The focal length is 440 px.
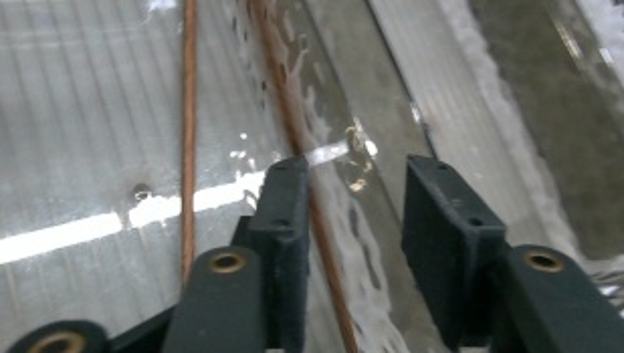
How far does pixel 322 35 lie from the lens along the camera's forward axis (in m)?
0.19

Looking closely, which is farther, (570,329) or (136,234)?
(136,234)

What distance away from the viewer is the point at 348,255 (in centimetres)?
20.7

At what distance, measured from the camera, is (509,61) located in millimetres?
318

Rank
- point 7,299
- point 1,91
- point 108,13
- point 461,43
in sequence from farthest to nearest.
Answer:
point 461,43, point 108,13, point 1,91, point 7,299

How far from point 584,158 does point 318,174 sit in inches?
7.45

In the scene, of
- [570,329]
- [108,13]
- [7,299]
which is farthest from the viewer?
[108,13]

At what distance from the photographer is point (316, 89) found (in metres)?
0.20

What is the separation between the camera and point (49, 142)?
0.20 m

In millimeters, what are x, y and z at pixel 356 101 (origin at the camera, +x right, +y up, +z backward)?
(23, 38, -224)

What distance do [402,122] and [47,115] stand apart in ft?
0.53

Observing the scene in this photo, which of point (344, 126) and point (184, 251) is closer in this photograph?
point (344, 126)

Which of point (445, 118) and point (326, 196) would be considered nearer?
point (326, 196)

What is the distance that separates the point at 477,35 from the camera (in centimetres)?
33.7

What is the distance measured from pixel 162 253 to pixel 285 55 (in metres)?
0.11

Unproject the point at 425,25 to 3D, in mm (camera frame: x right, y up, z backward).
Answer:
(88, 117, -333)

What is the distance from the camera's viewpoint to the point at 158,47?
23.5cm

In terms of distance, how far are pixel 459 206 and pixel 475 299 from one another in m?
0.02

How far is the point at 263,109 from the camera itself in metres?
0.24

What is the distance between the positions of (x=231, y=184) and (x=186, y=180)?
22 mm

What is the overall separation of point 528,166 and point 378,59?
0.18 meters

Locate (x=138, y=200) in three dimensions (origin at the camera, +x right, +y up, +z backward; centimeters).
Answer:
(-8.1, -1.1, -20.6)

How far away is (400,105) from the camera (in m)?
0.20
